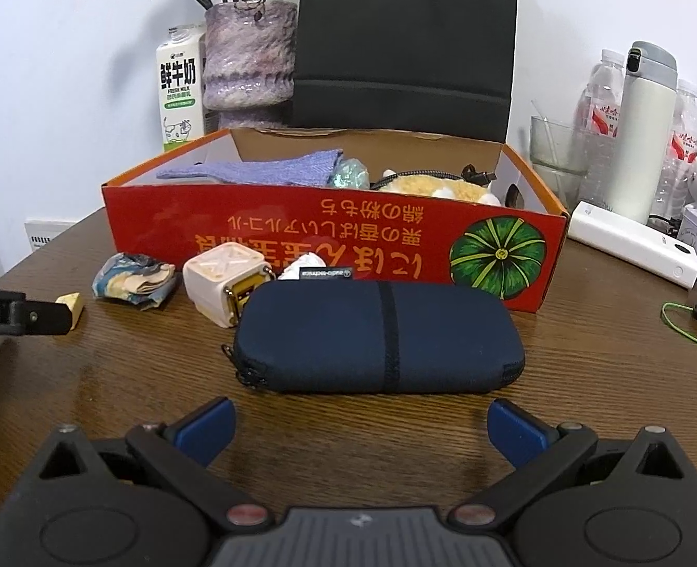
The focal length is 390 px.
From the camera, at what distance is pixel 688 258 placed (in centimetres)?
26.9

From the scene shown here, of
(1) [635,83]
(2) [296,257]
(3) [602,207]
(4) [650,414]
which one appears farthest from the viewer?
(3) [602,207]

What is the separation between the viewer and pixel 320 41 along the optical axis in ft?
1.30

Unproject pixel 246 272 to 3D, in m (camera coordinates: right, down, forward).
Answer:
(-0.059, -0.007, 0.218)

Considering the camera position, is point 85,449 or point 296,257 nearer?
point 85,449

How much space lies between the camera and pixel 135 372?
0.19 meters

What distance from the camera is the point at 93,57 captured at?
0.58 meters

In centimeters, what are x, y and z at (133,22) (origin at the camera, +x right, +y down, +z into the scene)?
(-41.3, -50.4, 52.9)

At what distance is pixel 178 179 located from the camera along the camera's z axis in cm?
28.1

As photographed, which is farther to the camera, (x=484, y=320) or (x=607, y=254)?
(x=607, y=254)

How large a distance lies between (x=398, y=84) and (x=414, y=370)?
1.174 feet

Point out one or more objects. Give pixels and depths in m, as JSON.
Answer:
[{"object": "white power bank", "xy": [633, 249], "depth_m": 0.304}, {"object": "purple cloth", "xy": [269, 170], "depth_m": 0.316}, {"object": "zip case", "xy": [381, 337], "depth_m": 0.171}, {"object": "white flask", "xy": [644, 131], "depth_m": 0.305}, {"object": "red cardboard box", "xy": [336, 246], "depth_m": 0.240}]

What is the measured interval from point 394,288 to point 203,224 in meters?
0.14

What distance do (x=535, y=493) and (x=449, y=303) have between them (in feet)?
0.46

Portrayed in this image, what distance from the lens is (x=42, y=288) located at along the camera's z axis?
26.5cm

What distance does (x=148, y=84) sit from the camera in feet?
1.94

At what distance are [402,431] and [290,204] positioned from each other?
0.14m

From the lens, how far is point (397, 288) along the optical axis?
20.0 cm
